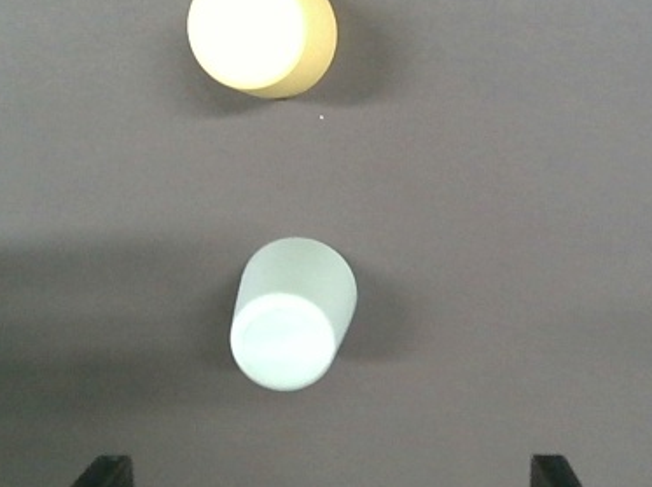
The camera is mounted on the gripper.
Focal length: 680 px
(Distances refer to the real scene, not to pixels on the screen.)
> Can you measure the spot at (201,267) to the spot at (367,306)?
11.1cm.
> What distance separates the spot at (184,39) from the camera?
40.5cm.
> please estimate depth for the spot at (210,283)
44.6cm.
